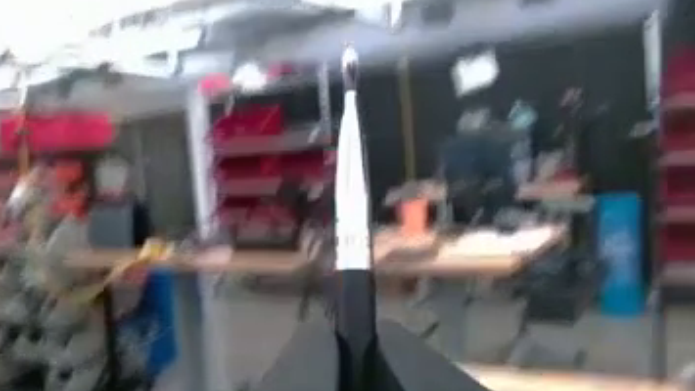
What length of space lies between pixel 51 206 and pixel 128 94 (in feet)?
9.447

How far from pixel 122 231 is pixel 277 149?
2461mm

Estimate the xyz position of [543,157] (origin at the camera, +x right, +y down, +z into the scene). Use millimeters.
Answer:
(1236, -235, 4174)

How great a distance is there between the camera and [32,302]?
104.99 inches

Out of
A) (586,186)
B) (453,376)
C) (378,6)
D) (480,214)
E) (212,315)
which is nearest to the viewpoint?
(453,376)

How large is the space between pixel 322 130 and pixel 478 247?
299.8cm

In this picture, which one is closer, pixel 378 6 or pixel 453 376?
pixel 453 376

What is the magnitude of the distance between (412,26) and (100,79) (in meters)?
2.604

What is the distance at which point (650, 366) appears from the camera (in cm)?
291.1

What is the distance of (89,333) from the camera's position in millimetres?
2697

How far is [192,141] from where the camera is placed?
5216 millimetres

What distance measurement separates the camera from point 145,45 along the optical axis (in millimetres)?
5254

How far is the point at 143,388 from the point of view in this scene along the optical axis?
2.953 m

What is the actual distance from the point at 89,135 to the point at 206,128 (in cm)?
249.0

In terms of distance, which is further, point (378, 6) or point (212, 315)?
point (378, 6)

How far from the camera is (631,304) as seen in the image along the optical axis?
146.97 inches

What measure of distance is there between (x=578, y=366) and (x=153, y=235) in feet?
6.469

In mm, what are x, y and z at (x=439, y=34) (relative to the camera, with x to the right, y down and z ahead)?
(632, -1124, 4600)

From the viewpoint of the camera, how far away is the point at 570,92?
13.637 feet

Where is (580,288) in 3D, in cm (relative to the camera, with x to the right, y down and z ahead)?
(72.9, 29.6, 203.9)

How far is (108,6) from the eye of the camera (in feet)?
16.568

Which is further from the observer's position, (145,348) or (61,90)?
(61,90)

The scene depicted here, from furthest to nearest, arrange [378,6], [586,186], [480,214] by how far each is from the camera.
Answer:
[378,6] → [586,186] → [480,214]
